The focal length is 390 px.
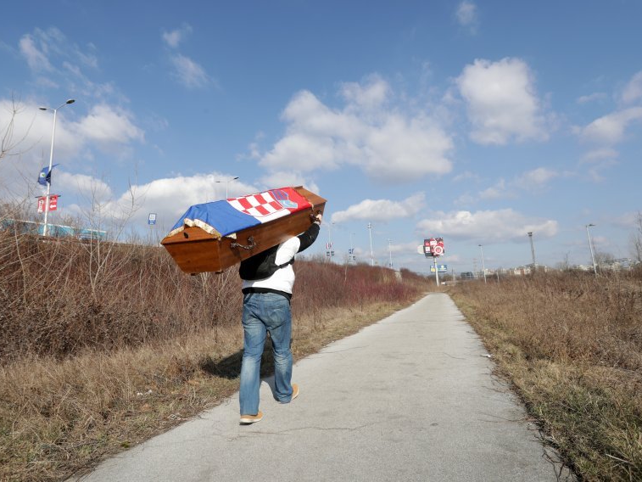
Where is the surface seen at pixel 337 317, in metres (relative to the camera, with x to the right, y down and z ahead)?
(0.61, 2.92, 14.81)

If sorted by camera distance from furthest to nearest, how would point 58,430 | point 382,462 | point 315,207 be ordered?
point 315,207 → point 58,430 → point 382,462

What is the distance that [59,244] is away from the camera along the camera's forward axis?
832 cm

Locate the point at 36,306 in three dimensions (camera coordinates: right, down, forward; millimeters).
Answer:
(-5165, 1198, 7098)

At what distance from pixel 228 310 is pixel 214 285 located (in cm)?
85

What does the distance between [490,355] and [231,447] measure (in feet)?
17.1

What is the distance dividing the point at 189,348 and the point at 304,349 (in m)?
2.34

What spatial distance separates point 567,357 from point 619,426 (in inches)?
111

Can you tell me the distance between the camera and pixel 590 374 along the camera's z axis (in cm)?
456

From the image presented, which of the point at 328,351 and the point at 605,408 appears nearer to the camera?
the point at 605,408

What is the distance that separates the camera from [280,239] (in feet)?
14.7

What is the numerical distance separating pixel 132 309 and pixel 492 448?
7.99 m

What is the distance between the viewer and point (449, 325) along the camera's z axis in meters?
12.2

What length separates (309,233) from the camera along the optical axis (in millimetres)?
4778

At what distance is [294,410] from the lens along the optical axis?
4156mm

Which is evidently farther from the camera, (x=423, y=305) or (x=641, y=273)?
(x=423, y=305)

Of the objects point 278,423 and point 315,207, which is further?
point 315,207

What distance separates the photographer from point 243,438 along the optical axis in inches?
134

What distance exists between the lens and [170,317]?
953 cm

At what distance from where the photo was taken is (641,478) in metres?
2.27

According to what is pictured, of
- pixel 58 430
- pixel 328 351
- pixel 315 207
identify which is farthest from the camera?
pixel 328 351

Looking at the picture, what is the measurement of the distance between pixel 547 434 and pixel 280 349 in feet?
8.46

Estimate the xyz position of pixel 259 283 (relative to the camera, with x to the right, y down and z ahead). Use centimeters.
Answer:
(-67, 46, 420)
